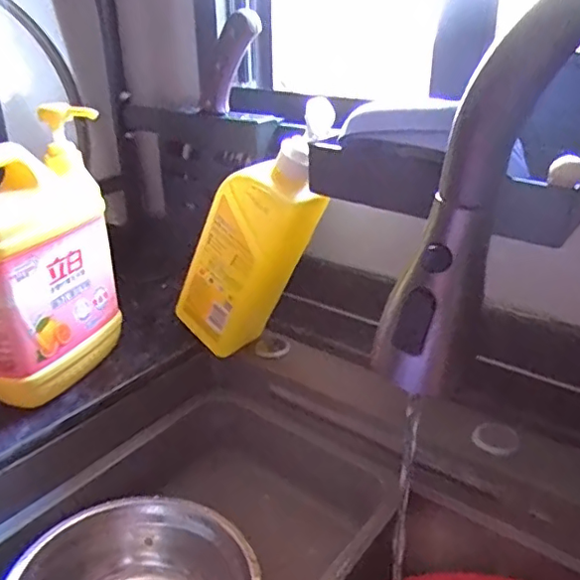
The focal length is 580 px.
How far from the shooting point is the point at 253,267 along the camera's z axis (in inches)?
19.97

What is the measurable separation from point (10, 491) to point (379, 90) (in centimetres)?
72.9

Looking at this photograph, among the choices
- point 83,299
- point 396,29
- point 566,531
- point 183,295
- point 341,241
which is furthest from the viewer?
point 396,29

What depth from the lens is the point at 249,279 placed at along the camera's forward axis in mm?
518

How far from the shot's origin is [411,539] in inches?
23.09

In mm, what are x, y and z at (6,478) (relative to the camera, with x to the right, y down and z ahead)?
(-223, 148, 456)

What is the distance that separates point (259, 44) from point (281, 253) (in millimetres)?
299

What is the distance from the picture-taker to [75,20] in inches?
25.04

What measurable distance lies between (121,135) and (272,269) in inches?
11.87

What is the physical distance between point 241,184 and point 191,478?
302mm

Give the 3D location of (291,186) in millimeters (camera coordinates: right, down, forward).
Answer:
(1, -85, 473)

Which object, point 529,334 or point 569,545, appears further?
point 529,334

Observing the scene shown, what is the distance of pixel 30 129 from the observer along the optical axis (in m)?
0.692

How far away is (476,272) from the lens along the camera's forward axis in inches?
10.49

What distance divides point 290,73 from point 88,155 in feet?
0.936

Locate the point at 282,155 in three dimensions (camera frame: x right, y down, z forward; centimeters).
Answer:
(-0.6, -10.8, 46.7)

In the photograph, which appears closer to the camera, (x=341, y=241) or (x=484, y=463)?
(x=484, y=463)

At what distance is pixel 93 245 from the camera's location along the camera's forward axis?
1.689ft

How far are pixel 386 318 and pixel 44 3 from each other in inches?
29.66

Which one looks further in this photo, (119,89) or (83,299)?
(119,89)

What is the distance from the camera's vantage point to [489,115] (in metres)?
0.235

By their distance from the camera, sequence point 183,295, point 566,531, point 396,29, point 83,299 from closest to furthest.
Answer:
point 566,531 → point 83,299 → point 183,295 → point 396,29

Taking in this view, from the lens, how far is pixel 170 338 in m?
0.605
